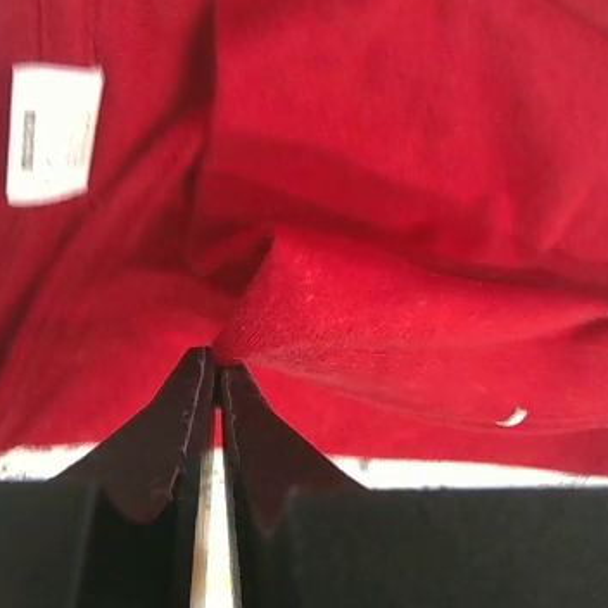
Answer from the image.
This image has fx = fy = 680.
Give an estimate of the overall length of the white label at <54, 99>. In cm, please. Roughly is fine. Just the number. 3
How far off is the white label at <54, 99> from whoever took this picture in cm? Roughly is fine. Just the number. 13
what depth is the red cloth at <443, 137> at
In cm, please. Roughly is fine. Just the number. 16
